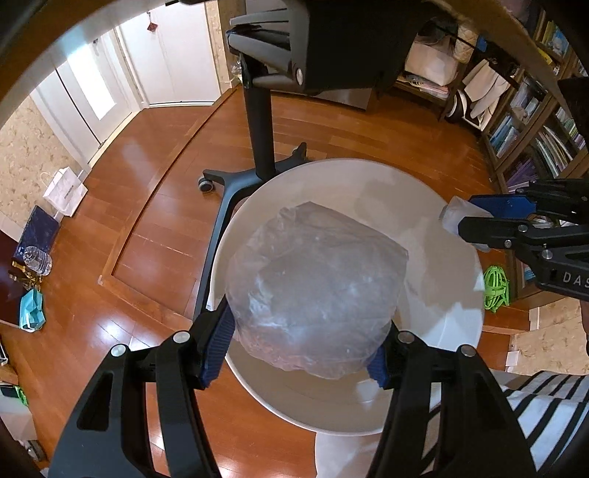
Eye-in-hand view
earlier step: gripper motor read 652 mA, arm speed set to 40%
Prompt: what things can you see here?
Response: robot grippers, a crumpled plastic bag, a round white table or container, bookshelves, doors, a green cord

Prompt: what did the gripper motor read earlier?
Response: 652 mA

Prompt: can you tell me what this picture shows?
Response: a black gripper holds a crumpled, see-through plastic bag over something round and white, in a room with a wooden floor and bookshelves.

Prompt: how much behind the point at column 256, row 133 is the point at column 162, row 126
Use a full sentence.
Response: The depth gap between the point at column 256, row 133 and the farther point at column 162, row 126 is 72.9 cm.

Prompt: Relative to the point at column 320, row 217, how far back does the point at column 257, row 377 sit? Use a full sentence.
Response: From the viewpoint, the point at column 257, row 377 is farther than the point at column 320, row 217 by approximately 5.8 cm.

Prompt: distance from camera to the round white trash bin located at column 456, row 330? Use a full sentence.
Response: The depth of the round white trash bin located at column 456, row 330 is 18.3 cm.

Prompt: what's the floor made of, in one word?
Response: wood

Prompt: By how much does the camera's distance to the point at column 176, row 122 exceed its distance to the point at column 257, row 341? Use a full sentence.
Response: Taking the point at column 257, row 341 as the reference, the point at column 176, row 122 is farther away by 112.4 cm.

